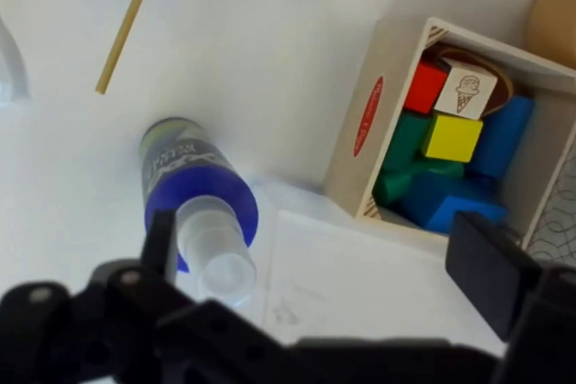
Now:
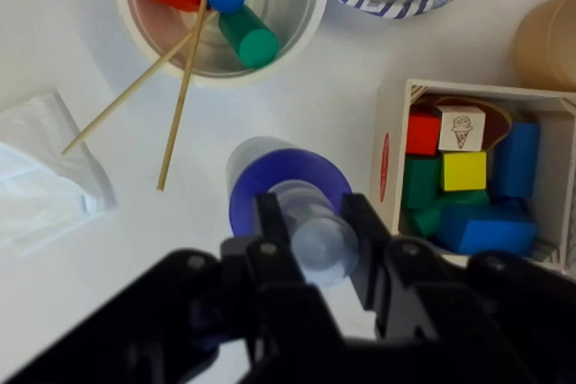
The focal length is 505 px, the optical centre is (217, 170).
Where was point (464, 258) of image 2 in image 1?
[430, 235]
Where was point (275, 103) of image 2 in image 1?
[258, 9]
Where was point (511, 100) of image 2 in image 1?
[517, 69]
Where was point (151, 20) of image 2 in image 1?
out of view
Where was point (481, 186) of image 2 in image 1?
[466, 159]
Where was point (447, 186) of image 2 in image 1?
[430, 151]
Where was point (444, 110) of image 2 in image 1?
[453, 65]
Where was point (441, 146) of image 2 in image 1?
[438, 105]
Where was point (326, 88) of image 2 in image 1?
[321, 6]
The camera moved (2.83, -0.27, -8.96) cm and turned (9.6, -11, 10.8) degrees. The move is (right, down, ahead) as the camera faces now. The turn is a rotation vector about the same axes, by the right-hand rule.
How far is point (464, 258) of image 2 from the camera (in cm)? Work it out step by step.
Same point in image 1: (430, 235)
Lens distortion: small
Without the rotation = (430, 235) rotated by (-9.6, 11, -10.8) degrees = (584, 278)
Parallax in x = 584 − 464 = 120 px
Pixels from centre = 584 − 217 = 367 px
Depth = (focal length × move right − pixels from centre × move ahead) / parallax = (505 × 2.83 − 367 × (-8.96)) / 120 = (1429.15 − (-3288.32)) / 120 = 4717.47 / 120 = 39.3 cm
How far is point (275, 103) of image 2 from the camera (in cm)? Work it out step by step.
Same point in image 1: (258, 9)
Lens distortion: small
Without the rotation = (258, 9) rotated by (-9.6, 11, -10.8) degrees = (331, 81)
Parallax in x = 331 − 275 = 56 px
Pixels from centre = 331 − 217 = 114 px
Depth = (focal length × move right − pixels from centre × move ahead) / parallax = (505 × 2.83 − 114 × (-8.96)) / 56 = (1429.15 − (-1021.44)) / 56 = 2450.59 / 56 = 43.8 cm
